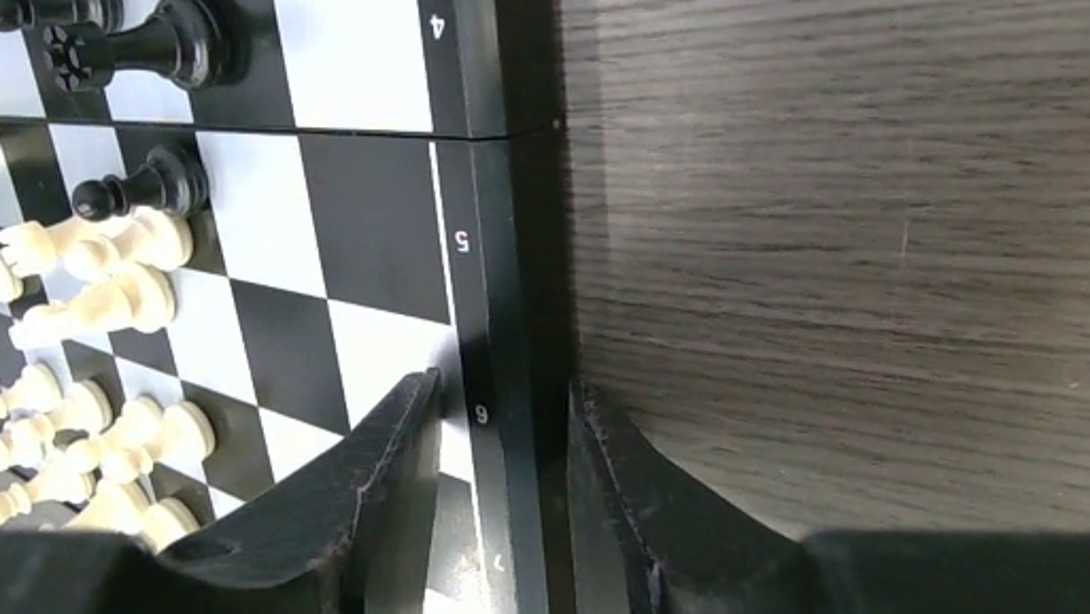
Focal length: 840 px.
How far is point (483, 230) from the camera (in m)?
0.132
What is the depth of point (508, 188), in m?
0.126
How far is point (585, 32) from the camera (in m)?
0.127
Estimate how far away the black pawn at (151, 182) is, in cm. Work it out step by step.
True span ≈ 2.5 cm
Edge pixels: (76, 187), (208, 180)
Span in pixels = sqrt((208 - 76)^2 + (187 - 180)^2) = 132 px
Distance = focal length * true span / span in pixels = 840 * 2.5 / 132 = 15.9 cm
